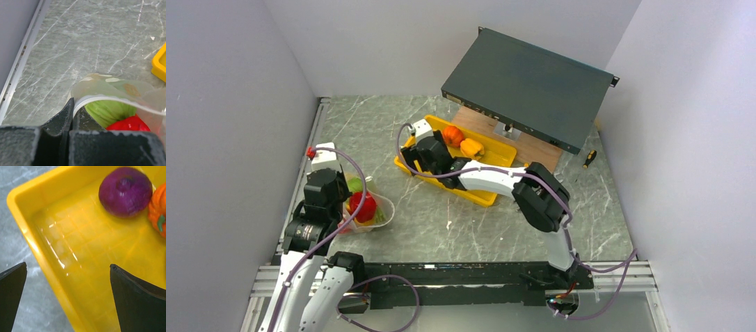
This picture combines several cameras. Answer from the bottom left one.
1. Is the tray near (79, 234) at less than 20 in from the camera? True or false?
True.
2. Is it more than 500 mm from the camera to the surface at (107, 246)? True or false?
False.
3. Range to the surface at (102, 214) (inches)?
That's 10.2 in.
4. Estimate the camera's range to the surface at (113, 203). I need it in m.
Its depth is about 0.222 m.
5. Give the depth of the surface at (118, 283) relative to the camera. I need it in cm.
Estimated at 12.2 cm.
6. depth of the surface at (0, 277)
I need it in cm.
Close to 10.1 cm.
